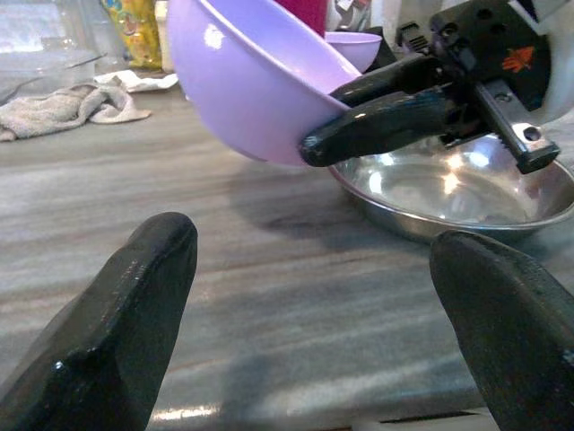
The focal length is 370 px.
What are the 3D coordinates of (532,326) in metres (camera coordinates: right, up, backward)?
(0.043, -0.020, -0.062)

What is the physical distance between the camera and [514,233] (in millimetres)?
181

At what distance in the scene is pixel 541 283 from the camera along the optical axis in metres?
0.067

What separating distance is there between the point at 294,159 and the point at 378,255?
0.241 ft

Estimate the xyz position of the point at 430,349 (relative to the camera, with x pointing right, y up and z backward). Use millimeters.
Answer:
(60, -57, -151)

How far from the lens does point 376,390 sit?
13.7cm

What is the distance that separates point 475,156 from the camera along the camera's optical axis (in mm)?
272

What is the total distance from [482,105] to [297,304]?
11.7cm

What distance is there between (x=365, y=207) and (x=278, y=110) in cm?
8.7

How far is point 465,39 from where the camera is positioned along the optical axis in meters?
0.143

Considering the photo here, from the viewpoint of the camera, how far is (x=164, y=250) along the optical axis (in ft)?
0.253

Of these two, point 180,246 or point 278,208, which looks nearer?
point 180,246

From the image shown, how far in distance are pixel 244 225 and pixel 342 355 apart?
107 mm

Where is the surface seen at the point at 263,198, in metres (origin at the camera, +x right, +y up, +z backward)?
(-0.018, 0.010, -0.257)

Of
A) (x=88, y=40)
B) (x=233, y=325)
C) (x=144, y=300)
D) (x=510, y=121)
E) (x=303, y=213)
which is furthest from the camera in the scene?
(x=88, y=40)

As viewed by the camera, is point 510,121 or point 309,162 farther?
point 309,162

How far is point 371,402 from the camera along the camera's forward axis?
0.444 feet

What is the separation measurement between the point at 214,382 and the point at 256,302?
4.3 centimetres

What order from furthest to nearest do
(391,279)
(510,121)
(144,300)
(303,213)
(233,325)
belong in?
(303,213), (391,279), (233,325), (510,121), (144,300)

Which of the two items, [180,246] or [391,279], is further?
[391,279]

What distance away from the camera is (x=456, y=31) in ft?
0.483

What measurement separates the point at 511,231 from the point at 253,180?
0.579 ft

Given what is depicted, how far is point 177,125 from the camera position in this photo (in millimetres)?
395
